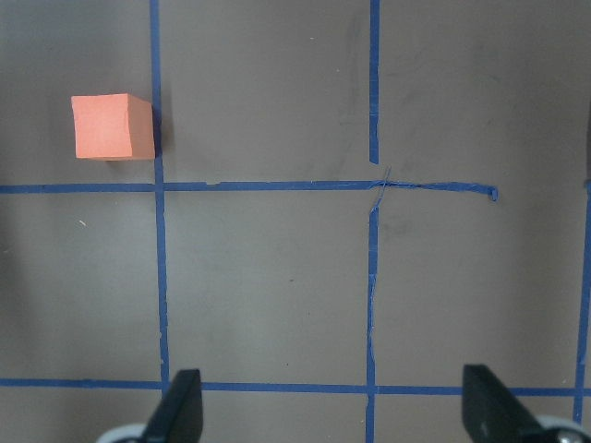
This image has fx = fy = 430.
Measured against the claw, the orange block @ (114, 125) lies left.
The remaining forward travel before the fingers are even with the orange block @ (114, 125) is 27.6 cm.
